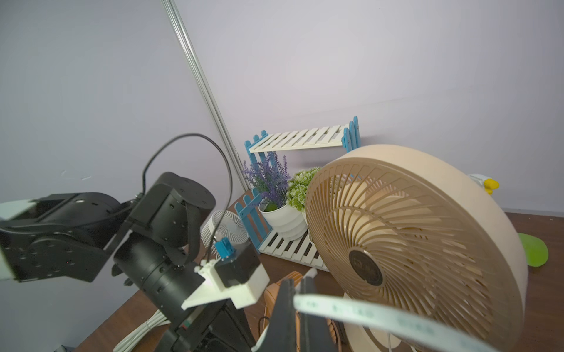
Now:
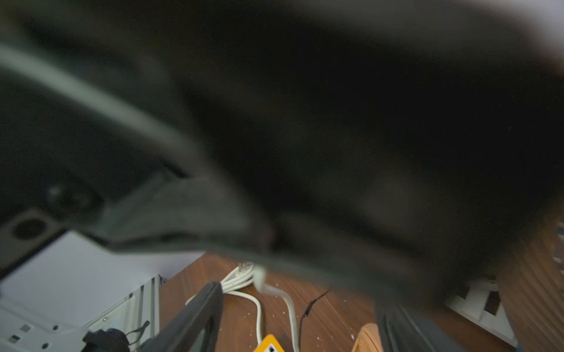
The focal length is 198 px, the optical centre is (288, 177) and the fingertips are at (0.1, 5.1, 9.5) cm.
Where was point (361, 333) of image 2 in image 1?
[265, 292]
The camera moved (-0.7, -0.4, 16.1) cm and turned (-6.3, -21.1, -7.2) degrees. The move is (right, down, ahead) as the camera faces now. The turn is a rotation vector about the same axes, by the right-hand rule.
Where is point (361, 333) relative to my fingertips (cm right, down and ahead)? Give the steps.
In image 1: (265, 292)
Lens distortion: small
Without the rotation = (265, 292) rotated by (6.3, 21.1, 7.2) degrees = (326, 267)
Disparity in y = 267 - 333 = -66 px
Pixels from centre = 267 - 177 = 90 px
Depth = (focal length * move down - pixels from centre * move ahead) / disparity = (198 * (-0.4) - 90 * 16.1) / (-66) = (-79.2 - 1449) / (-66) = -1528.2 / (-66) = 23.2 cm
Right of the camera ≈ 8.5 cm
Down from the camera ≈ 17.2 cm
From the fingertips = (right, down, depth) - fingertips = (8.5, 17.2, 23.2) - (0.1, 5.1, 9.5) = (8.4, 12.1, 13.7) cm
Would the fingertips close on that exact spot? no
